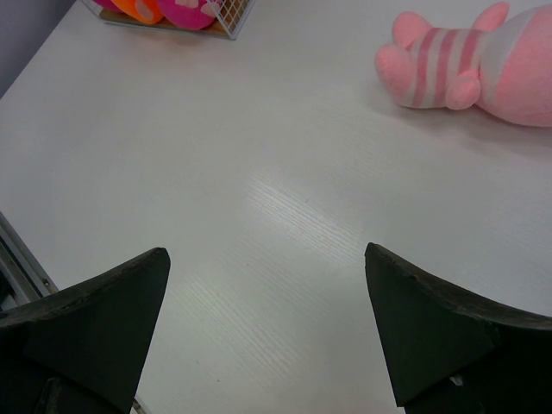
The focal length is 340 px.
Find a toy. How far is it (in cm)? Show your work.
Position in the image: (194, 15)
Edges: (165, 15), (216, 15)
Span in pixels = 216 − 165 = 51 px
Actual span ≈ 6.7 cm
Distance = focal length × actual span / span in pixels = 340 × 6.7 / 51 = 44.7 cm
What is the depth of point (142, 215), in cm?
44.8
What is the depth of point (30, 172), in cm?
55.7
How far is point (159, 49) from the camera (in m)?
0.534
